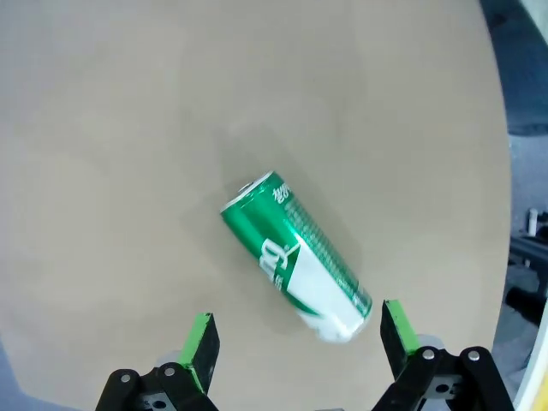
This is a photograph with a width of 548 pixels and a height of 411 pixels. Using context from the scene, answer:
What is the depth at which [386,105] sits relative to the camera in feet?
0.801

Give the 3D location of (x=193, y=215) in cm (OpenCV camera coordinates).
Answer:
(-6.2, 0.0, 25.6)

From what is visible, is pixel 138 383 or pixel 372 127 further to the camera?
pixel 372 127

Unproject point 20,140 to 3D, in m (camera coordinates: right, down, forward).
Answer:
(-0.260, -0.079, 0.251)

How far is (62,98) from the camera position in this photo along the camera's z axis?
0.802ft

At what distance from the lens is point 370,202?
0.255 meters

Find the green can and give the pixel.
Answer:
(295, 258)

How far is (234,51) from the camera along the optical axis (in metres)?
0.239

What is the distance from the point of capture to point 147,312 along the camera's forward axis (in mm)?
269

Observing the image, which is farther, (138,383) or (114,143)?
(114,143)

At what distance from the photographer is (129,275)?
26.4 centimetres

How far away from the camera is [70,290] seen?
269 mm

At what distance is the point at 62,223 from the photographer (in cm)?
26.0

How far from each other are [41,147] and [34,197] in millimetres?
51

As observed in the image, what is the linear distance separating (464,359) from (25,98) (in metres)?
0.402

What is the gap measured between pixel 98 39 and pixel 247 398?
15.31 inches

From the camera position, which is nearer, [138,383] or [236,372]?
[138,383]

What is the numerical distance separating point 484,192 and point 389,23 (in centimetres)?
18.5
